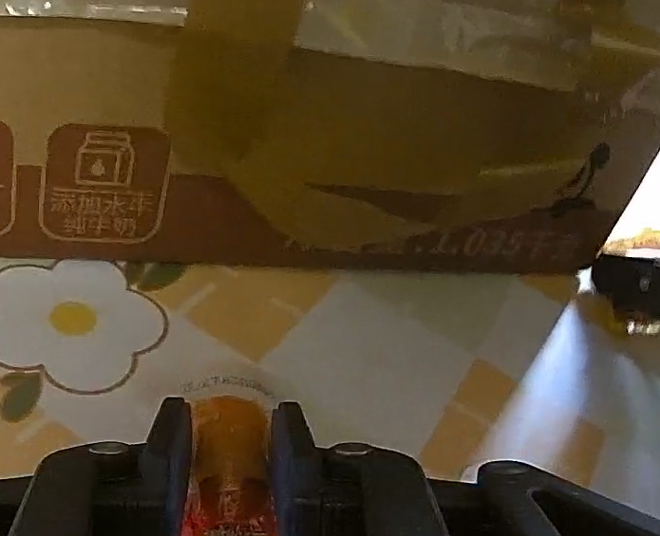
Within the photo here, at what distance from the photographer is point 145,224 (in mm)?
212

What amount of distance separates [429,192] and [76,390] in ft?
0.42

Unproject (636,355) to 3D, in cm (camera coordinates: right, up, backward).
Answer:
(12.8, -3.6, -27.2)

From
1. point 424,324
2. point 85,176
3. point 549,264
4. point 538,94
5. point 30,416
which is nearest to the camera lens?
point 30,416

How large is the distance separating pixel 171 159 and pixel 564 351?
162 millimetres

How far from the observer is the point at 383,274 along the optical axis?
262 mm

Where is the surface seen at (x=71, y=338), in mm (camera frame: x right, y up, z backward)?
(-75, -21, -195)

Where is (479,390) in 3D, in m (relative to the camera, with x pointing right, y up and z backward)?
(0.051, -0.041, -0.232)

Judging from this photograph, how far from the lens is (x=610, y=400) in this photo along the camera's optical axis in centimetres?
24.7

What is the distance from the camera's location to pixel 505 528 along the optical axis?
0.09m

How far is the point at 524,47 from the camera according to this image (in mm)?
203

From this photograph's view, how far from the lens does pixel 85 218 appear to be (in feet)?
0.67

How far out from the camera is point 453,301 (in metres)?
0.26

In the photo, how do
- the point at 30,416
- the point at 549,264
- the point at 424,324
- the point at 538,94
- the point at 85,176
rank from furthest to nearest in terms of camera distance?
the point at 549,264
the point at 424,324
the point at 538,94
the point at 85,176
the point at 30,416

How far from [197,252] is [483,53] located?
0.11m

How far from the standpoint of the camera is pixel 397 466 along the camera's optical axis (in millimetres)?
102

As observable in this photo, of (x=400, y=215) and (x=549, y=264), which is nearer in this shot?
(x=400, y=215)

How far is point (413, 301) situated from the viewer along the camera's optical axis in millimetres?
256

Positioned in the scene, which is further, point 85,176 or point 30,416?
point 85,176

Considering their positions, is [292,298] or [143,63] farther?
[292,298]

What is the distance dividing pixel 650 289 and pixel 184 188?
6.69 inches

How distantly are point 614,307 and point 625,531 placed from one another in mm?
211

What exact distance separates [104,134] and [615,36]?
165 mm
